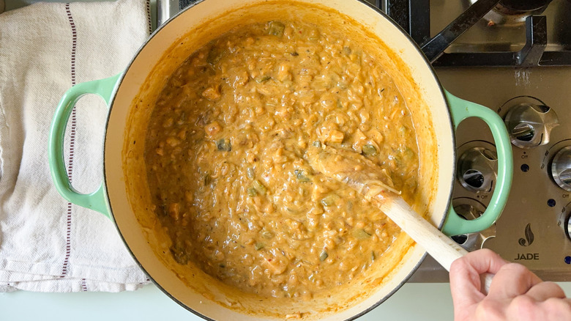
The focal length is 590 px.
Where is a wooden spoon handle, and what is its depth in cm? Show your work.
Position in the image: (427, 234)
Endpoints: (372, 198), (488, 286)
Apparent size = sqrt((488 - 372)^2 + (286 - 198)^2) = 146 px
Physical size: about 10.4 cm
Distance = focal length * physical size / apparent size = 590 * 10.4 / 146 = 42.0 cm
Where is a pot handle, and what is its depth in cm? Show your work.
Position in the image: (59, 137)
Endpoints: (72, 201), (81, 83)
Apparent size = sqrt((81 - 72)^2 + (201 - 83)^2) = 118 px
Physical size: about 8.8 cm
Distance = focal length * physical size / apparent size = 590 * 8.8 / 118 = 44.0 cm
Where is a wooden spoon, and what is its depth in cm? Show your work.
Position in the image: (387, 201)
Endpoints: (311, 146), (488, 284)
Apparent size = sqrt((488 - 311)^2 + (284 - 146)^2) = 224 px
Physical size: about 17.4 cm
Distance = focal length * physical size / apparent size = 590 * 17.4 / 224 = 45.8 cm
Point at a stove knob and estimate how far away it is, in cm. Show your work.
Position in the image: (530, 124)
Endpoints: (507, 128), (558, 119)
Apparent size = sqrt((558 - 507)^2 + (128 - 119)^2) = 52 px
Physical size: about 4.2 cm
Distance = focal length * physical size / apparent size = 590 * 4.2 / 52 = 47.7 cm
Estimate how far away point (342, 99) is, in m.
0.498
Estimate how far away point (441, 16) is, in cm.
50.7
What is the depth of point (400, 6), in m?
0.485
